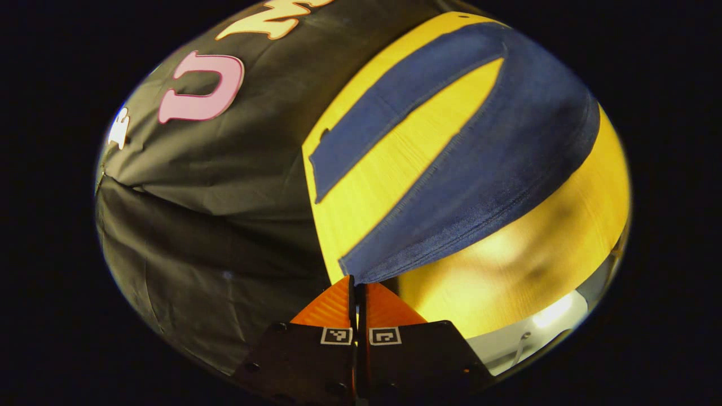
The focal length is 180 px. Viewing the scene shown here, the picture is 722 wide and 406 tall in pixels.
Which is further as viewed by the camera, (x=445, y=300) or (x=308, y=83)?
(x=308, y=83)

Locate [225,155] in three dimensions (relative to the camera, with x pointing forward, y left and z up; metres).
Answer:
(0.474, 0.465, 0.197)

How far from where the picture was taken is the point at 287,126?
0.514 metres

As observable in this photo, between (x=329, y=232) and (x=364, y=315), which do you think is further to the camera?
(x=329, y=232)

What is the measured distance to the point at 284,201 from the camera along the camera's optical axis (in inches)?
30.63

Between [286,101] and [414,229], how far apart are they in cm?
54.3

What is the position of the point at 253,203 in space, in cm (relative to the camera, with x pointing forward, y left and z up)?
(71.6, 48.5, 1.5)

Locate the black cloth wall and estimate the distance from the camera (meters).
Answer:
(214, 214), 0.633 meters

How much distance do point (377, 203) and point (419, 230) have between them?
0.104 metres

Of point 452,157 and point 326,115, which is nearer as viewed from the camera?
point 452,157

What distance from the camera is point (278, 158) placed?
604 millimetres

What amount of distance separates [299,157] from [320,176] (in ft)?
0.753

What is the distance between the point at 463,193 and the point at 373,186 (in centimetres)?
17.2

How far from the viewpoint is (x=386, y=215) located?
0.292m

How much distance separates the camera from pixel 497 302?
135 mm

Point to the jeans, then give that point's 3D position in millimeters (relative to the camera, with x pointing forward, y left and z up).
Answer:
[496,163], at (165, -162, 58)

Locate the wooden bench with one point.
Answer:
(524, 265)

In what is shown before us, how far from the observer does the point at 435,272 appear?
21.0cm

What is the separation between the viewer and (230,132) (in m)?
0.419

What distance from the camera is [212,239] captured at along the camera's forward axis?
1.805 feet
